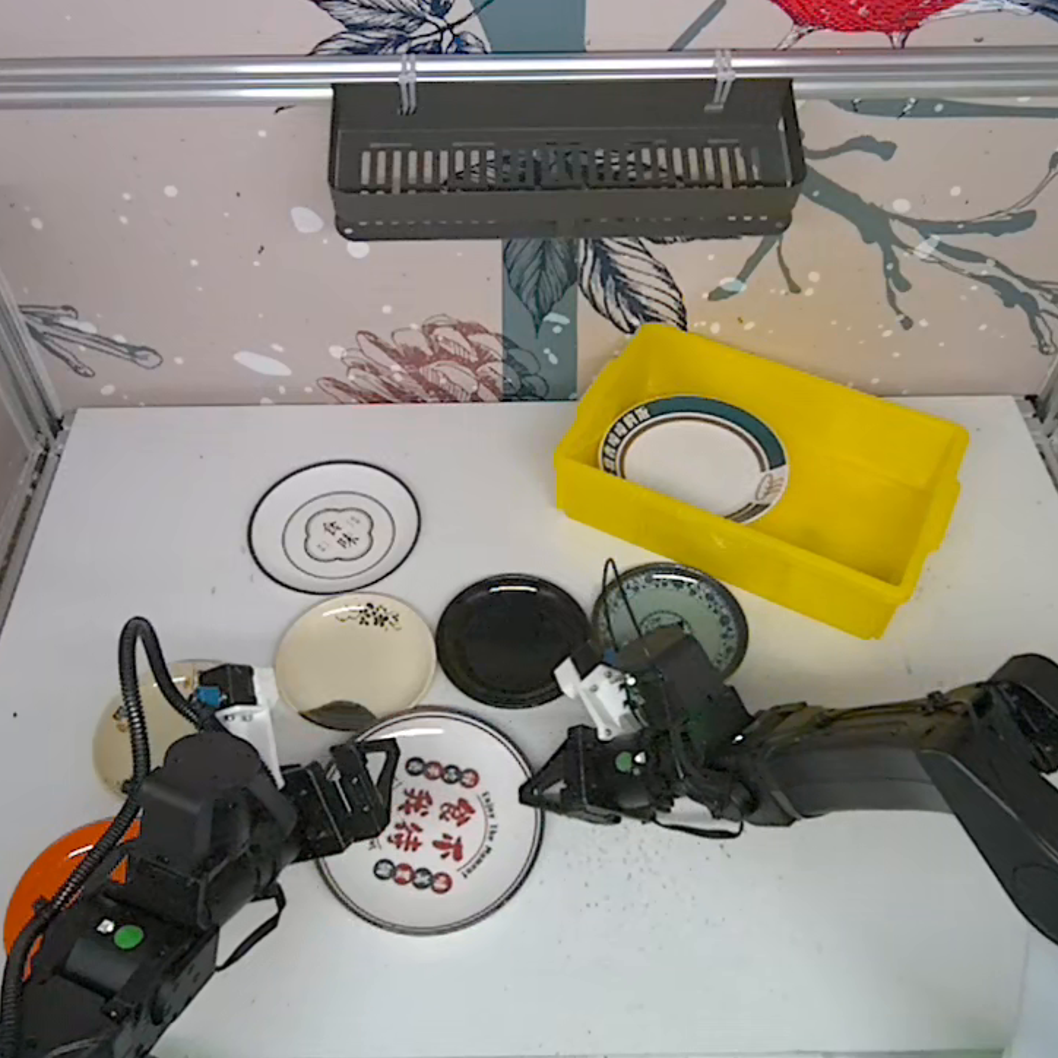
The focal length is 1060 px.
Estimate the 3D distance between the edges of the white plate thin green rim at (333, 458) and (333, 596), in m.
0.166
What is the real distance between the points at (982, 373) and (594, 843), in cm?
73.6
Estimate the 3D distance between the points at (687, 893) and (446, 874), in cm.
20.1
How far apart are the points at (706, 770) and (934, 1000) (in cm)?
29.2
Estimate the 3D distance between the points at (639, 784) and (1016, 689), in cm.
32.5
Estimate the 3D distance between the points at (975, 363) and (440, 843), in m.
0.825
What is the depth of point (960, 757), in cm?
52.2
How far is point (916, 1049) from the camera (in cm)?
80.7
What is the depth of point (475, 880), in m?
0.883
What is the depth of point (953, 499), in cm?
104.5
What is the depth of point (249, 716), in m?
0.747
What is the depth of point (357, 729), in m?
0.962
